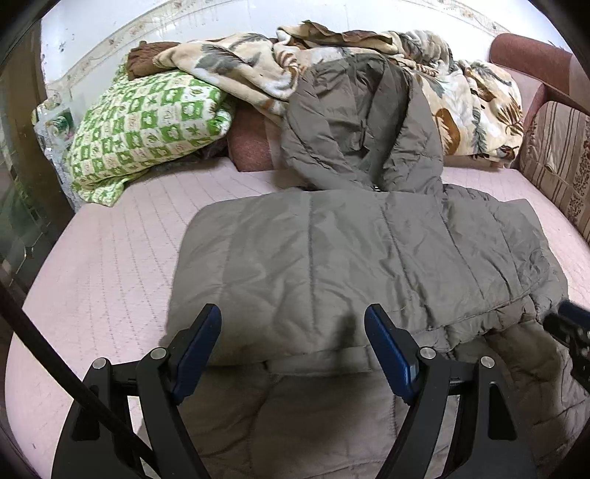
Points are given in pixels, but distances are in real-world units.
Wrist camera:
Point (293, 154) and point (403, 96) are 9in apart.
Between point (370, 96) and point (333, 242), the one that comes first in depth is point (333, 242).
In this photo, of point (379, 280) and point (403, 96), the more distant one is point (403, 96).
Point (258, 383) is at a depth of 5in.
